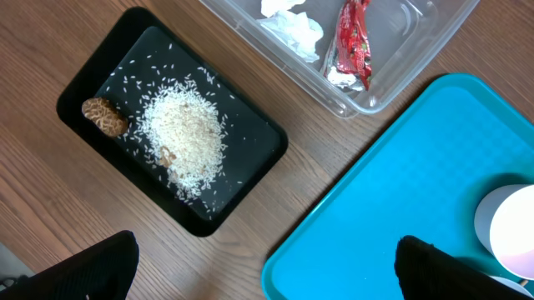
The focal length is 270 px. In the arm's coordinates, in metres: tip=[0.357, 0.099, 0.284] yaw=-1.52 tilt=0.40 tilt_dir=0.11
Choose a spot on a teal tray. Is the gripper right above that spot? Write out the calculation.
Teal tray: pixel (453, 151)
Where the gripper would land: (272, 163)
Gap right in the image ≈ 0.249 m
Gap up in the image ≈ 0.019 m
Image right, in the arm's axes = (cos(yaw), sin(yaw)) = (cos(-1.52), sin(-1.52)) = (0.051, -0.999)
Image up, in the arm's axes = (-sin(yaw), cos(yaw)) = (0.999, 0.051)
Move = gap right * image right + gap up * image up = 0.249 * (0.051, -0.999) + 0.019 * (0.999, 0.051) = (0.032, -0.248) m
Goal = tip + move = (0.357, 0.099) + (0.032, -0.248) = (0.389, -0.149) m
Distance to move = sqrt(0.032^2 + (-0.248)^2) = 0.250 m
Lined up (within 0.02 m)? 0.250 >= 0.02, so no
